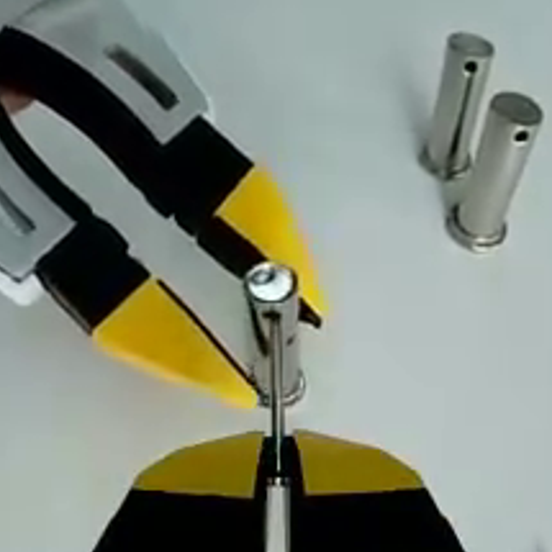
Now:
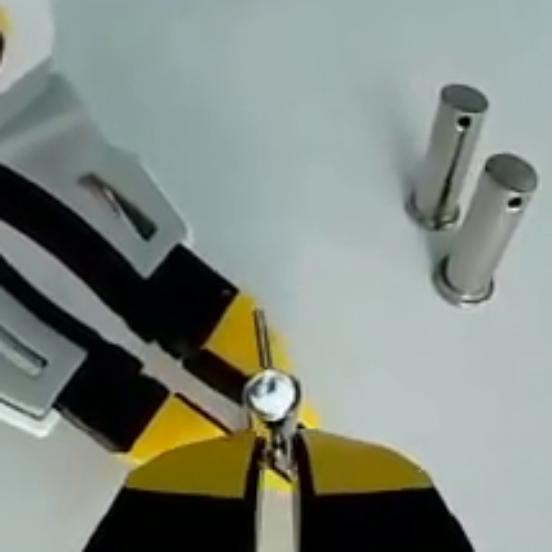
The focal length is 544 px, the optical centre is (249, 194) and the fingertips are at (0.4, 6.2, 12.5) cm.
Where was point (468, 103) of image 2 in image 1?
[474, 49]
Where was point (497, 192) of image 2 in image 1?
[504, 127]
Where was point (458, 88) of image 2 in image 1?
[464, 36]
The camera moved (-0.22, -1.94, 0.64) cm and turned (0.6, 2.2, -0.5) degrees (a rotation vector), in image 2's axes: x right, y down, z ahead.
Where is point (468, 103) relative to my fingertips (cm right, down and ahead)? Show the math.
In image 1: (474, 49)
Lens distortion: too large to triangulate
Depth by eye ≈ 19.5 cm
Right of the camera ≈ 8.4 cm
Down from the camera ≈ -3.5 cm
From the fingertips = (right, down, depth) - fingertips = (8.4, -3.5, 19.5) - (0.4, 6.2, 12.5) = (8.0, -9.7, 7.0) cm
Between the fingers? no
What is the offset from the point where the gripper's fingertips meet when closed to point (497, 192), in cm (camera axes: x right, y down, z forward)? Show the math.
In image 1: (504, 127)
Lens distortion: too large to triangulate
Depth by eye ≈ 16.8 cm
Right of the camera ≈ 8.2 cm
Down from the camera ≈ -0.1 cm
From the fingertips = (right, down, depth) - fingertips = (8.2, -0.1, 16.8) - (0.4, 6.2, 12.5) = (7.8, -6.3, 4.3) cm
Between the fingers? no
